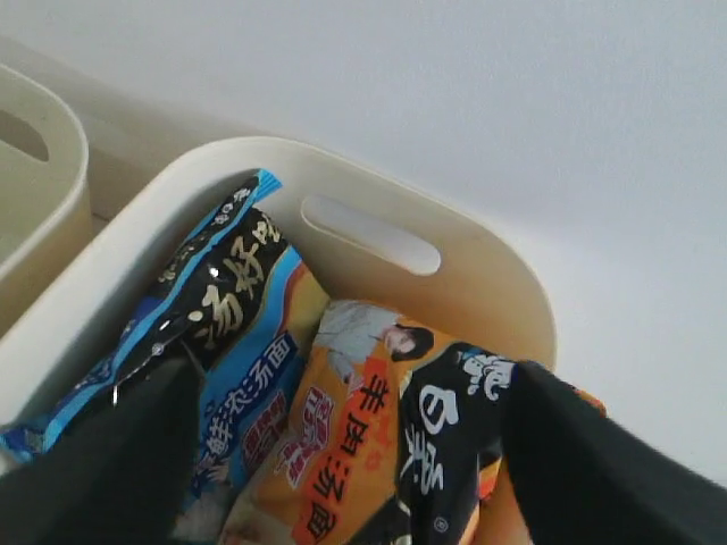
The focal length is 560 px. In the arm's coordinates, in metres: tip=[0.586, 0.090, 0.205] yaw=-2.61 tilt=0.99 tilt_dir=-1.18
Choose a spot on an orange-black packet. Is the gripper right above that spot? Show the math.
Orange-black packet: at (365, 432)
Spot straight below the gripper: (289, 509)
Offset right in the picture ≈ 0.023 m
Offset up in the picture ≈ 0.022 m
Picture right, in the arm's axes = (cos(yaw), sin(yaw)) = (cos(-2.61), sin(-2.61)) = (-0.862, -0.507)
Picture up, in the arm's axes = (-sin(yaw), cos(yaw)) = (0.507, -0.862)
Move = offset right × picture right + offset up × picture up = 0.023 × (-0.862, -0.507) + 0.022 × (0.507, -0.862) = (-0.009, -0.031) m
Target = tip + move = (0.586, 0.090) + (-0.009, -0.031) = (0.577, 0.059) m
Distance to move = √((-0.009)² + (-0.031)²) = 0.032 m
Lined up (within 0.02 m)? 0.032 ≥ 0.02, so no
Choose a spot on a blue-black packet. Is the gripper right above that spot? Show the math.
Blue-black packet: at (233, 308)
Spot straight below the gripper: (289, 509)
Offset right in the picture ≈ -0.032 m
Offset up in the picture ≈ 0.071 m
Picture right, in the arm's axes = (cos(yaw), sin(yaw)) = (cos(-2.61), sin(-2.61)) = (-0.862, -0.507)
Picture up, in the arm's axes = (-sin(yaw), cos(yaw)) = (0.507, -0.862)
Move = offset right × picture right + offset up × picture up = -0.032 × (-0.862, -0.507) + 0.071 × (0.507, -0.862) = (0.064, -0.045) m
Target = tip + move = (0.586, 0.090) + (0.064, -0.045) = (0.650, 0.045) m
Distance to move = √(0.064² + (-0.045)²) = 0.078 m
Lined up (within 0.02 m)? 0.078 ≥ 0.02, so no
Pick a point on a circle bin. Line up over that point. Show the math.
Circle bin: at (476, 232)
Spot straight below the gripper: (289, 509)
Offset right in the picture ≈ 0.067 m
Offset up in the picture ≈ 0.104 m
Picture right, in the arm's axes = (cos(yaw), sin(yaw)) = (cos(-2.61), sin(-2.61)) = (-0.862, -0.507)
Picture up, in the arm's axes = (-sin(yaw), cos(yaw)) = (0.507, -0.862)
Move = offset right × picture right + offset up × picture up = 0.067 × (-0.862, -0.507) + 0.104 × (0.507, -0.862) = (-0.005, -0.124) m
Target = tip + move = (0.586, 0.090) + (-0.005, -0.124) = (0.581, -0.034) m
Distance to move = √((-0.005)² + (-0.124)²) = 0.124 m
Lined up before moving (within 0.02 m)? 0.124 ≥ 0.02, so no
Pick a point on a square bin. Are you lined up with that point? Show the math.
Square bin: at (33, 181)
Spot straight below the gripper: (289, 509)
Offset right in the picture ≈ -0.142 m
Offset up in the picture ≈ 0.152 m
Picture right, in the arm's axes = (cos(yaw), sin(yaw)) = (cos(-2.61), sin(-2.61)) = (-0.862, -0.507)
Picture up, in the arm's axes = (-sin(yaw), cos(yaw)) = (0.507, -0.862)
Move = offset right × picture right + offset up × picture up = -0.142 × (-0.862, -0.507) + 0.152 × (0.507, -0.862) = (0.199, -0.059) m
Target = tip + move = (0.586, 0.090) + (0.199, -0.059) = (0.785, 0.031) m
Distance to move = √(0.199² + (-0.059)²) = 0.208 m
Lined up (within 0.02 m)? 0.208 ≥ 0.02, so no
